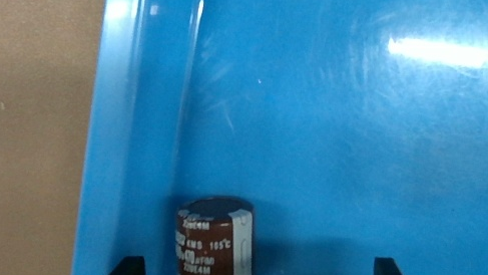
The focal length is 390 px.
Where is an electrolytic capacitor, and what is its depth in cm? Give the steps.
Position in the image: (214, 268)
Opposite edges: (177, 268), (253, 268)
Size in the image = 253 - 177 = 76 px
Physical size: about 2.7 cm
Depth = focal length * physical size / size in the image = 390 * 2.7 / 76 = 13.9 cm
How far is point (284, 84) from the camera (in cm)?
15.4
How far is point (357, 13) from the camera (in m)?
0.15
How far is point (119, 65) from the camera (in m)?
0.12
